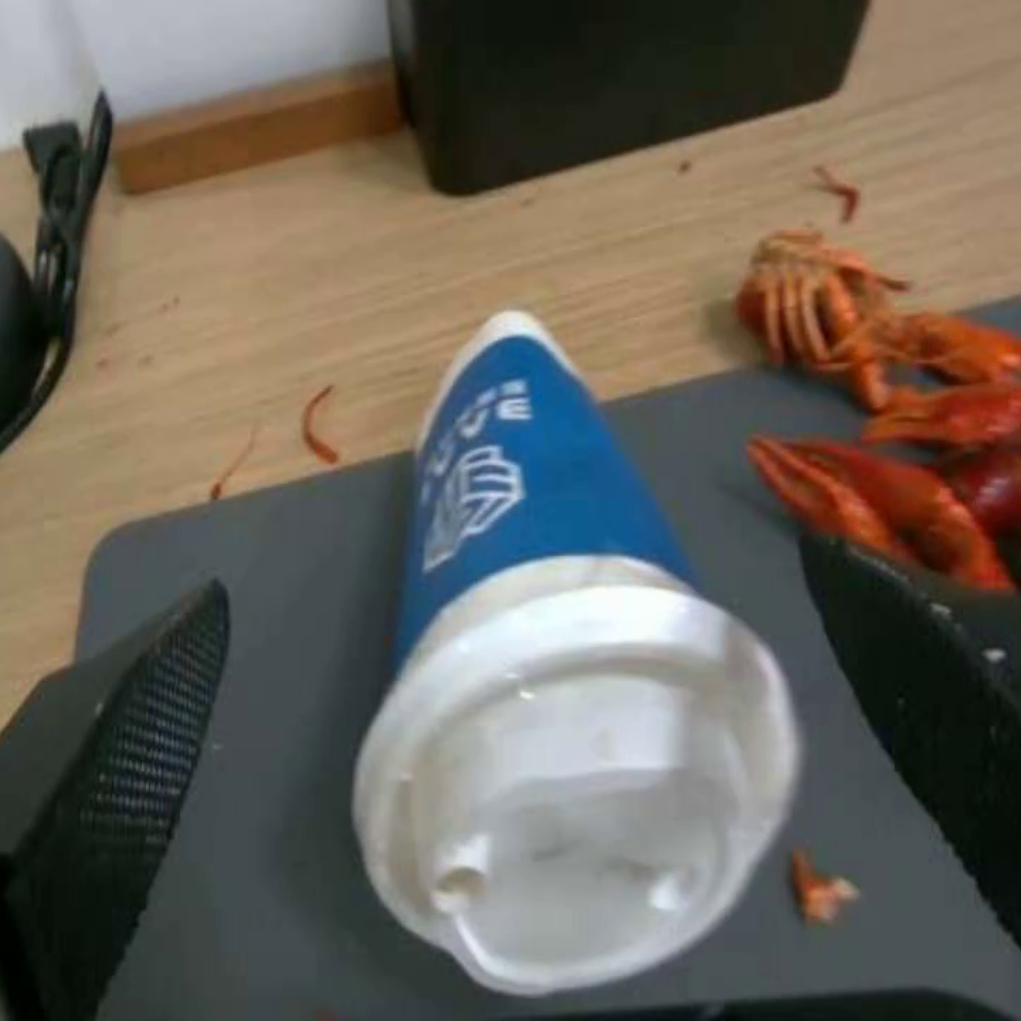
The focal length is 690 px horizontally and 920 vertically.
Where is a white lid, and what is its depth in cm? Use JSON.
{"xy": [577, 770], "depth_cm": 12.4}
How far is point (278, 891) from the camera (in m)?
0.19
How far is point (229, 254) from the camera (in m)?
0.35
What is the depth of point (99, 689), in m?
0.09
